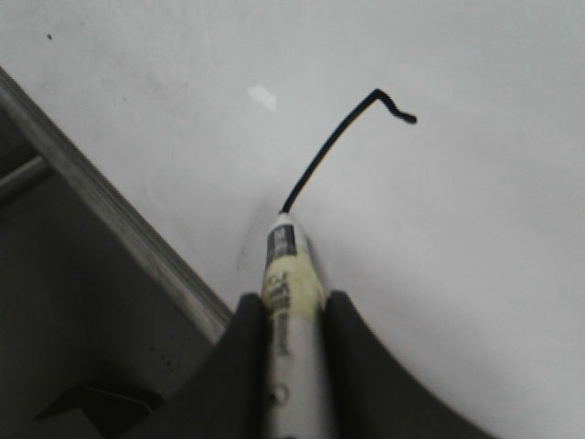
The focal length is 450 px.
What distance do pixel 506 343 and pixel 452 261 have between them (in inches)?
1.35

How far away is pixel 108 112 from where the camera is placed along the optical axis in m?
0.226

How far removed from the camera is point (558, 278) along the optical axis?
151mm

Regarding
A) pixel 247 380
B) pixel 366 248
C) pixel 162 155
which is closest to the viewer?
pixel 247 380

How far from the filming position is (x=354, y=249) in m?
0.177

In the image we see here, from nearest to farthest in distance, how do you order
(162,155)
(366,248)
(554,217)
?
(554,217) → (366,248) → (162,155)

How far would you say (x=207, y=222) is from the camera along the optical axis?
0.677 ft

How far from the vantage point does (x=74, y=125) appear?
23.8cm

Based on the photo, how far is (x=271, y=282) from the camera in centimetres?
10.0

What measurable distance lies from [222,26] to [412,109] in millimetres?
89

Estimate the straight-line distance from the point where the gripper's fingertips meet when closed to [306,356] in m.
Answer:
0.037

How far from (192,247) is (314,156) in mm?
76

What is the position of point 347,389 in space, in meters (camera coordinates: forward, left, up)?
(0.076, -0.009, -0.030)

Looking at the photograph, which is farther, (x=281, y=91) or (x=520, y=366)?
(x=281, y=91)

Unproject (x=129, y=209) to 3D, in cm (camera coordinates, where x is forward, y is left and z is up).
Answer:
(22.2, 8.2, 0.0)

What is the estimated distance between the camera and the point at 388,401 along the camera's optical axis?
0.069 m

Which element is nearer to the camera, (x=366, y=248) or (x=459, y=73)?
(x=459, y=73)

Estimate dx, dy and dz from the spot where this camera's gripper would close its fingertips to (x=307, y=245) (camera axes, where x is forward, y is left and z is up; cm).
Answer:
(6.8, -0.4, 1.7)

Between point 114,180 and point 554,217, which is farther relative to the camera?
point 114,180

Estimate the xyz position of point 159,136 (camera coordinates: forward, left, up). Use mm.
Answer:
(213, 65, 35)

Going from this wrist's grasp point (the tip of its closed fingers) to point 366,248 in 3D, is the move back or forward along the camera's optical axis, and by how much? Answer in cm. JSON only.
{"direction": "forward", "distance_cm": 5.8}

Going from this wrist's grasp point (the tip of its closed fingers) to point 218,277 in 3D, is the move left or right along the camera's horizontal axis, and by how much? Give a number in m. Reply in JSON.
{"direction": "left", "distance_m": 0.037}

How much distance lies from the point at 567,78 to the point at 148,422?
0.148 m

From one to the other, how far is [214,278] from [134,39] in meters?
0.118

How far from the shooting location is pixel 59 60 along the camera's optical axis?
0.237 meters

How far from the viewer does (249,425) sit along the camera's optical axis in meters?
0.070

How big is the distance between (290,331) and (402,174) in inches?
3.78
